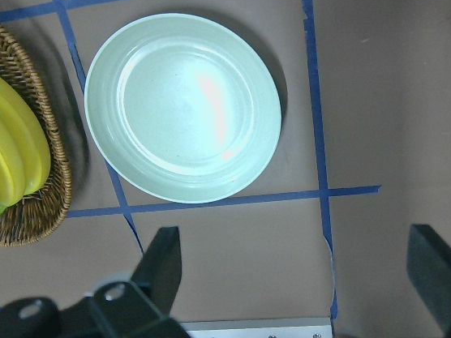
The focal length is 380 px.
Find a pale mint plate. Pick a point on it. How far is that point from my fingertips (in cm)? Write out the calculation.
Where the fingertips would meet: at (292, 234), depth ≈ 15.9 cm
Pale mint plate: at (182, 100), depth ≈ 38.9 cm
Ahead = object depth - fingertip depth = 38.9 - 15.9 = 23.0 cm
Right of the fingertips ≈ -9.6 cm
Down from the fingertips ≈ -8.1 cm
Distance = √(ahead² + right² + down²) = √(23.0² + (-9.6)² + (-8.1)²) = 26.2 cm
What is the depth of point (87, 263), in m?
0.497
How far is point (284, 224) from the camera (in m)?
0.449
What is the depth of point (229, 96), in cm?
38.3
